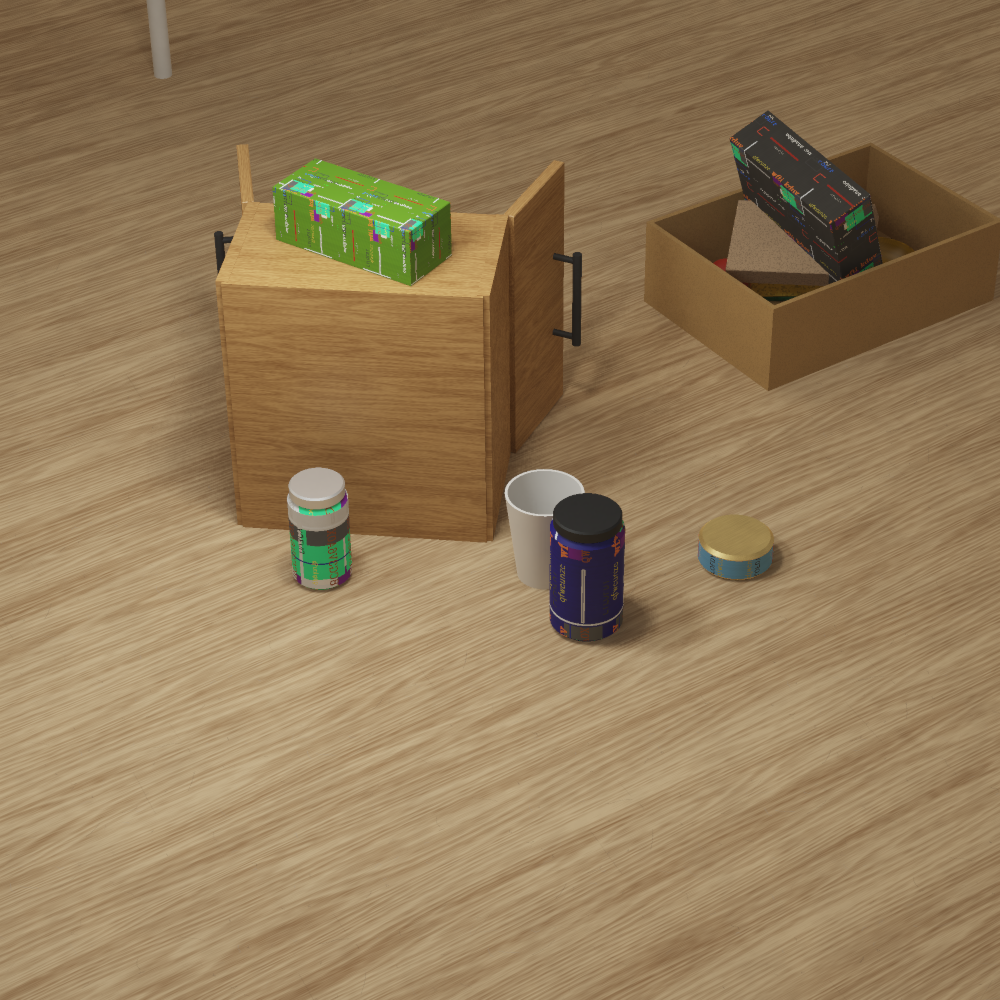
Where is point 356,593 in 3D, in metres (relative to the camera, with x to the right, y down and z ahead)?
(-0.161, 0.105, 2.726)

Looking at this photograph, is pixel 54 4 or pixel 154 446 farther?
pixel 54 4

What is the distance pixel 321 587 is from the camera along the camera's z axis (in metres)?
2.722

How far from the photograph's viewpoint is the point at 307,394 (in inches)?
106.51

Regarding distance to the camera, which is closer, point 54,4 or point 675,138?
point 675,138

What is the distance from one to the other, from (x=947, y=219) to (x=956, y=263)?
0.381 feet

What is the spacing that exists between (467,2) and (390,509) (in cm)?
144.3

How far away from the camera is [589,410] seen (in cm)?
301.4

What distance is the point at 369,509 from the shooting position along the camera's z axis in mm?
2790

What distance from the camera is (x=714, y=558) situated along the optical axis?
272.7 centimetres

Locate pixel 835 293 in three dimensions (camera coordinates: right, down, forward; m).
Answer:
(0.417, -0.256, 3.025)

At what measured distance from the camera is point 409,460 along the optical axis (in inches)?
107.97

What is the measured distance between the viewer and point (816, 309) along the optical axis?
3.020 m

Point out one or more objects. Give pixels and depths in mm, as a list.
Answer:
- cup (536, 520): 2657 mm
- can (735, 547): 2729 mm

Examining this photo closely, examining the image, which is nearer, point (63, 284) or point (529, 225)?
point (529, 225)

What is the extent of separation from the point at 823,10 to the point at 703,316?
3.367 feet

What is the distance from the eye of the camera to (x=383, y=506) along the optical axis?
9.138 ft

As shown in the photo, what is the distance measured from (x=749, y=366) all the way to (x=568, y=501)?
0.539 meters
